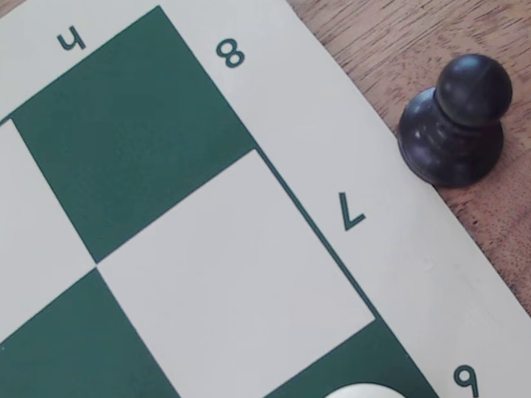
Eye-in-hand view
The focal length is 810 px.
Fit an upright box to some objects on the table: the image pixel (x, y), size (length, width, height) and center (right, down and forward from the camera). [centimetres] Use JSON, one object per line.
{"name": "black chess pawn", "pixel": [450, 134], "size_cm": [1.8, 1.5, 2.9], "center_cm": [3.1, -1.2, 12.8]}

